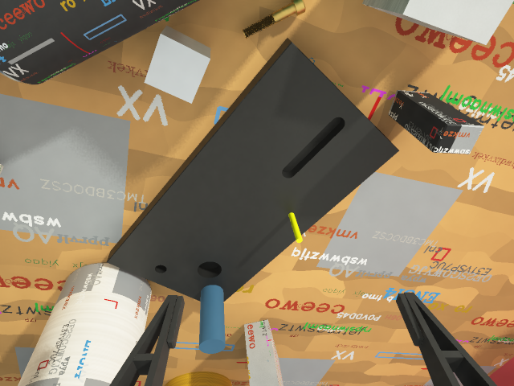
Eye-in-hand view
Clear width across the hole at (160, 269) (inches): 0.4 inches
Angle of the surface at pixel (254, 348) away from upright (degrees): 0 deg
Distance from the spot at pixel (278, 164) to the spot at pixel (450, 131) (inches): 4.2 inches
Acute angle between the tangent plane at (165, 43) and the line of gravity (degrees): 90 deg
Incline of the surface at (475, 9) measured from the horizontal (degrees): 0 deg
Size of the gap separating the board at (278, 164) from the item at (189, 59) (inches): 1.0 inches
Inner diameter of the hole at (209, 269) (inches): 0.8 inches
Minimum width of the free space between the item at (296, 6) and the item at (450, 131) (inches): 3.3 inches
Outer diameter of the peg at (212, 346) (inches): 0.8 inches
